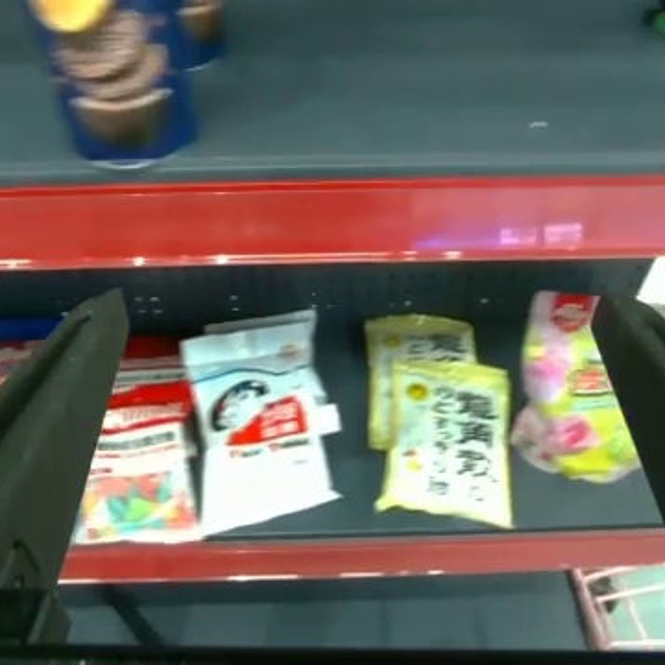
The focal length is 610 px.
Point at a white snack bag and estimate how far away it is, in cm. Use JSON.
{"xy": [265, 479], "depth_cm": 61.5}
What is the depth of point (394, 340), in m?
0.74
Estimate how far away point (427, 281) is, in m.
0.74
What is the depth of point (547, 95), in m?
0.34
